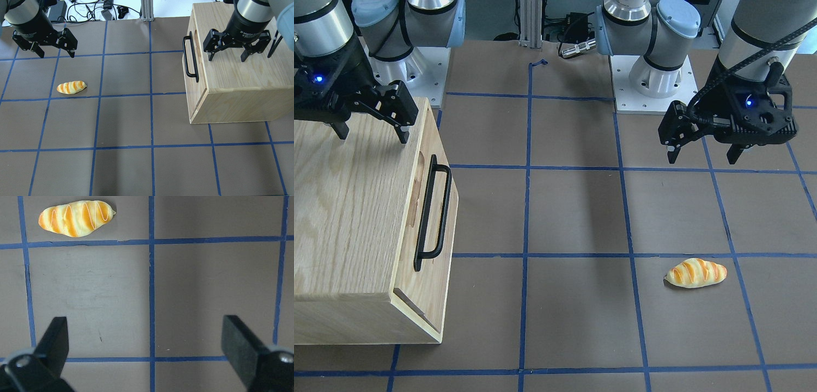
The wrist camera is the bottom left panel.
Question: Tell me how far the end effector's fingertips are from the bread roll at (76, 218). A rough figure will do.
Answer: 32 centimeters

